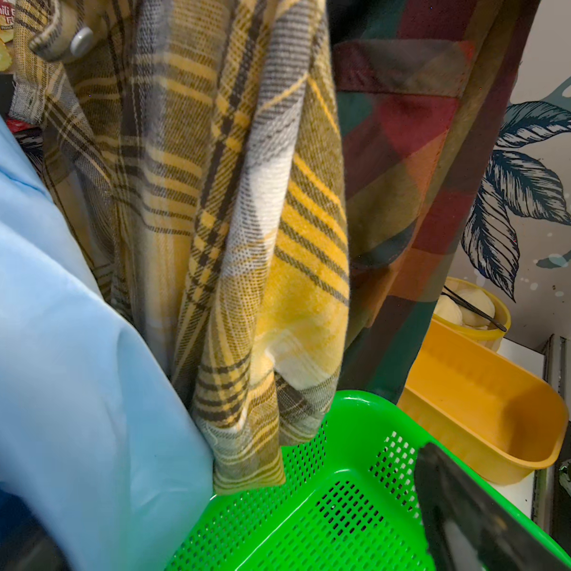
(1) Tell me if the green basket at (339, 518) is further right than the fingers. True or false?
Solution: True
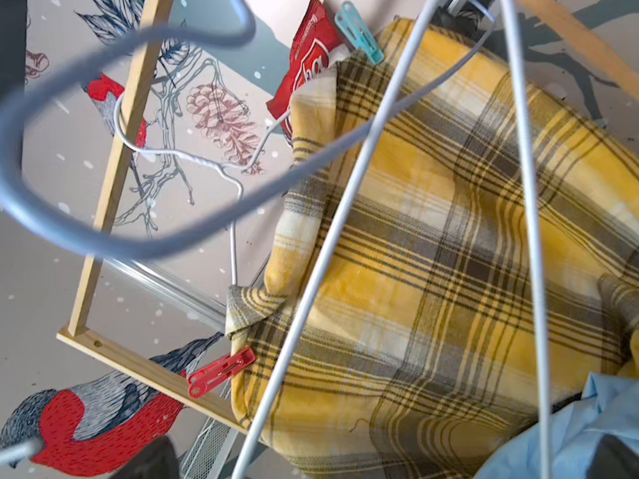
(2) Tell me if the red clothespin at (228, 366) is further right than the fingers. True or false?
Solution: False
